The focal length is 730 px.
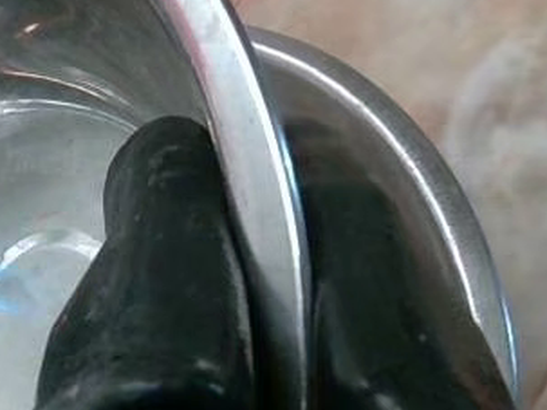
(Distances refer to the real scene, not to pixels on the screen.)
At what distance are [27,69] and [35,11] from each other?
1.6 cm

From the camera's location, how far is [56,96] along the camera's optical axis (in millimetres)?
133

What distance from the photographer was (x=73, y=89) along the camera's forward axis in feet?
0.426

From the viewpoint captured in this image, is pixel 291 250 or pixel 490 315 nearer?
pixel 291 250

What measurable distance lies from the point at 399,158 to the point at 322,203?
0.063 metres

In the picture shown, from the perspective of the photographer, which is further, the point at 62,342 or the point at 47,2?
the point at 47,2

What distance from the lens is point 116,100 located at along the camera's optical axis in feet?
0.407

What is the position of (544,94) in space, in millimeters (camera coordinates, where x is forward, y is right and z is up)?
(177, 64, 26)

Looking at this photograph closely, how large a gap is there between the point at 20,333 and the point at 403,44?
12.7 cm

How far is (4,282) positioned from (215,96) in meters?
0.090

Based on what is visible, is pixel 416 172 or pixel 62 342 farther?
pixel 416 172

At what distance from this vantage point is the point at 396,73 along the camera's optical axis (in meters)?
0.195

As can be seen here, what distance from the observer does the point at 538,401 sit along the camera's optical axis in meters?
0.144

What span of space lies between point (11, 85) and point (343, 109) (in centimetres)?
6.3

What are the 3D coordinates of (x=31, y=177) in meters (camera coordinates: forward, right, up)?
(0.137, -0.047, 0.005)

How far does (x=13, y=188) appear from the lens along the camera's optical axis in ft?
0.456

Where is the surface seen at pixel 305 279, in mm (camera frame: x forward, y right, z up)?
(61, 3, -6)

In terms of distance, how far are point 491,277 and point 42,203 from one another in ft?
0.273

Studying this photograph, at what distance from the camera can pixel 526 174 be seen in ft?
0.551

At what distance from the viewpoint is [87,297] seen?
2.40 inches

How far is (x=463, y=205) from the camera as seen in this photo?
0.128 meters
